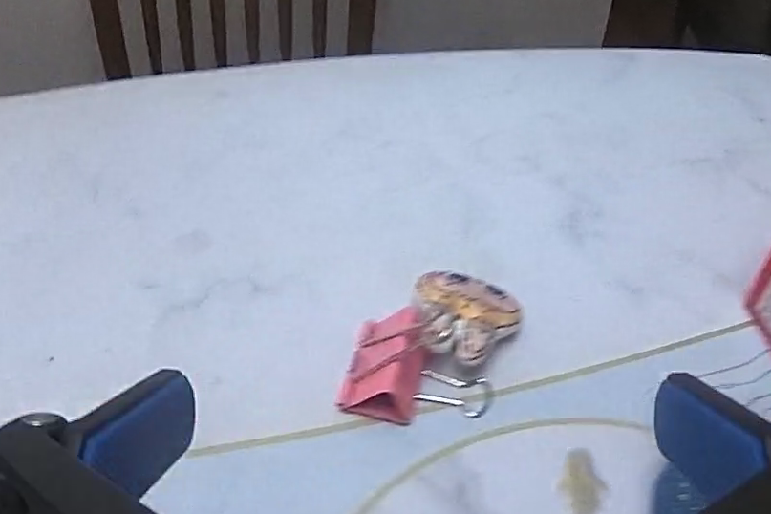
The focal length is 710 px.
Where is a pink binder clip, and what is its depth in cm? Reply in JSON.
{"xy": [388, 369], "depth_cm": 30.8}
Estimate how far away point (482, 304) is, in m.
0.333
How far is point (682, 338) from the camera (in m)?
0.364
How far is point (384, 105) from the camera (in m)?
0.492
